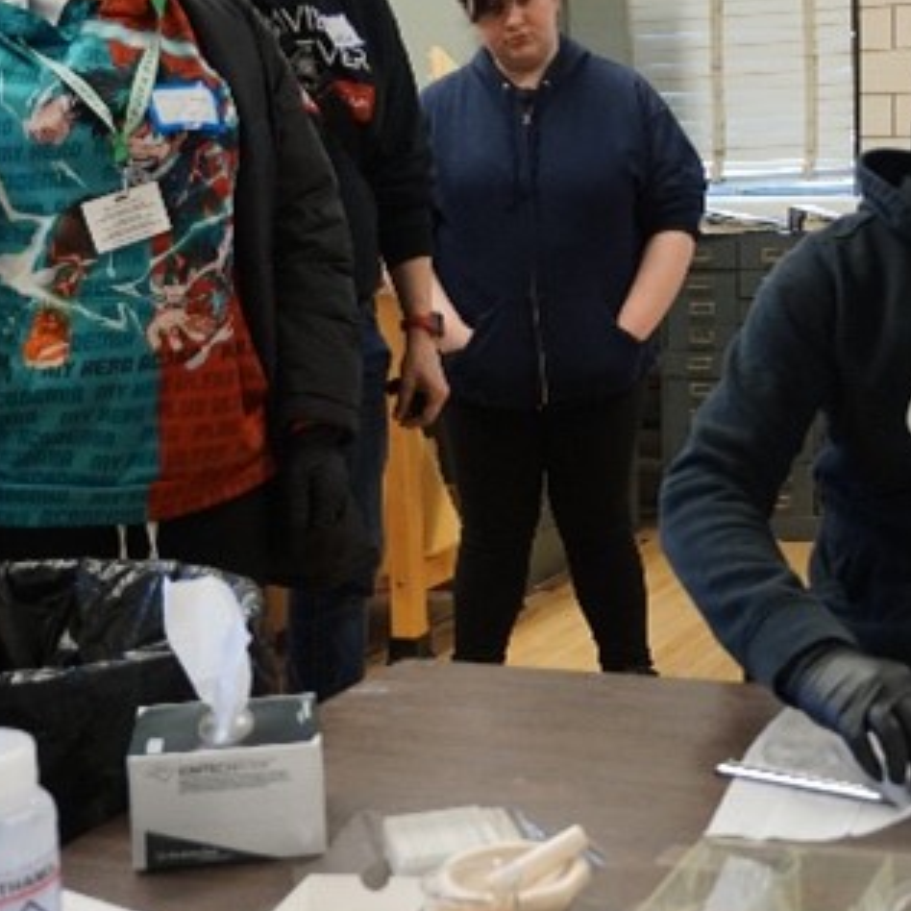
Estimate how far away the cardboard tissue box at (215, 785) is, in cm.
103.4
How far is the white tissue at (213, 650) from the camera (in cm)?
108.0
